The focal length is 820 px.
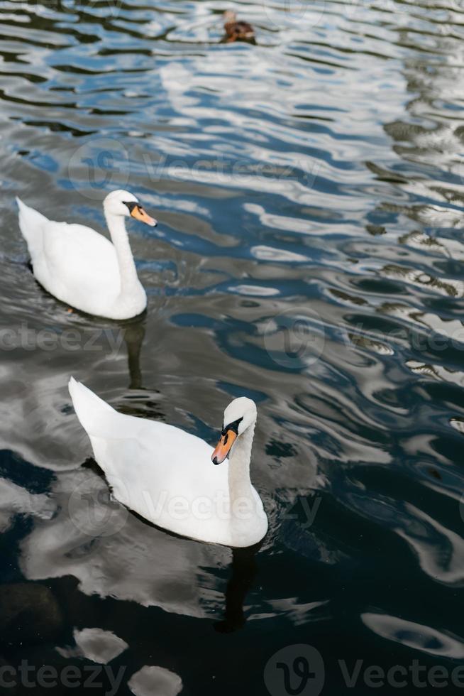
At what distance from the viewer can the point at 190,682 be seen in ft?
15.9

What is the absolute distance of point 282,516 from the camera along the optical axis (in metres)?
6.05

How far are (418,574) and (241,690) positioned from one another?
1.55 m

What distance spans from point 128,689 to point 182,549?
3.69 feet

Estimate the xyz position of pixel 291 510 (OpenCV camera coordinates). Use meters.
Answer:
(0.44, 1.21, 6.09)

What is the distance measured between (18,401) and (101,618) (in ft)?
8.29

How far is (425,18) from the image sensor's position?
19.9 metres

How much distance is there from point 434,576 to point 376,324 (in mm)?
3403

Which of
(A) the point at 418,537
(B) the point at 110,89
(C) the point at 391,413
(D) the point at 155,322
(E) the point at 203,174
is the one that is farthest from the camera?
(B) the point at 110,89

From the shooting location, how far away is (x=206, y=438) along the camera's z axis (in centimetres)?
674

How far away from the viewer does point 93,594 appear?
17.6ft

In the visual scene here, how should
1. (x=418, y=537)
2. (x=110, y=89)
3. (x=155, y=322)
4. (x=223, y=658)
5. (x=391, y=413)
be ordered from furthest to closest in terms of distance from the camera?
(x=110, y=89) > (x=155, y=322) > (x=391, y=413) > (x=418, y=537) > (x=223, y=658)

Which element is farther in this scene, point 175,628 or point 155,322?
point 155,322

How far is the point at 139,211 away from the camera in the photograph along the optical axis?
8.36 m

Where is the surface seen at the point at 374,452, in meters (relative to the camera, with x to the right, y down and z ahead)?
(1.16, 0.86, 6.73)

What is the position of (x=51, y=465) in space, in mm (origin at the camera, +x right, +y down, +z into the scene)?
(-1399, 910, 6371)

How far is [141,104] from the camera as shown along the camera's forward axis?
1402cm

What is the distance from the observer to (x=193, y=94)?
14664 mm

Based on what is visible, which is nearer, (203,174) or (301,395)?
(301,395)

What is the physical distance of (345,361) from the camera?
7.91 meters

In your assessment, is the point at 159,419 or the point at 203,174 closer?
the point at 159,419

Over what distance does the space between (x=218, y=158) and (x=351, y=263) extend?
3636 millimetres

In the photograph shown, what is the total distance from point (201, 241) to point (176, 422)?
12.2 ft
